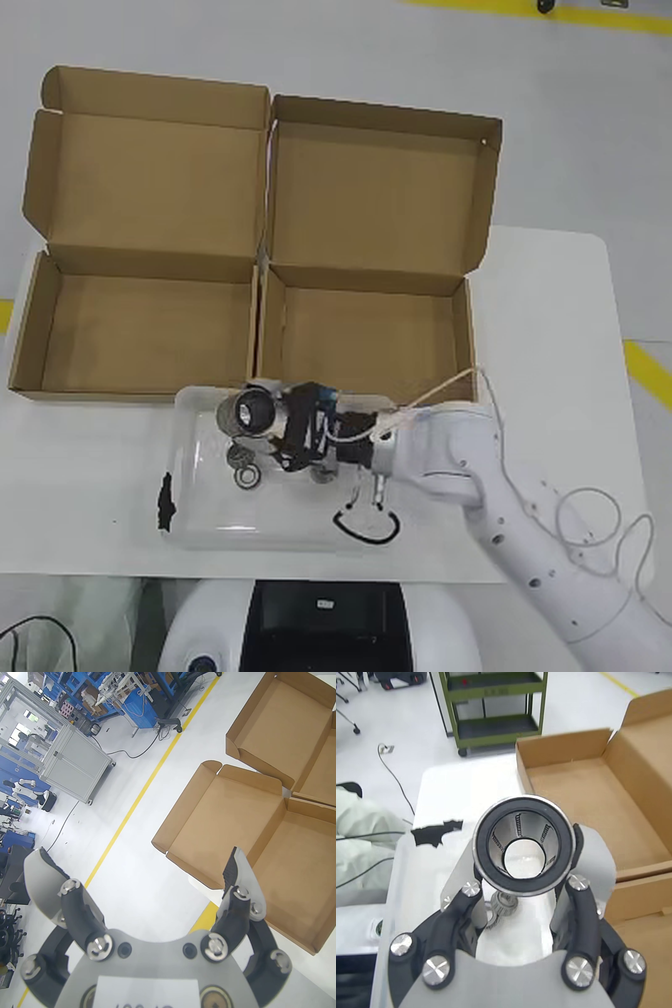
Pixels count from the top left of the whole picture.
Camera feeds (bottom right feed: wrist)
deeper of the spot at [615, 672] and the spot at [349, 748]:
The spot at [615, 672].
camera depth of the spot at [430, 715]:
1.95m.
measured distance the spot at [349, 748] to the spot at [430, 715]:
0.82m.
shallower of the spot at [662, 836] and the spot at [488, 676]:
The spot at [662, 836].
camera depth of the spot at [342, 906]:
0.57m.
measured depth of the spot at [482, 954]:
0.24m.
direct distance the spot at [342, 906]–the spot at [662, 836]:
0.82m.
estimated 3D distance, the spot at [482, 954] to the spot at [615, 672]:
3.56m.
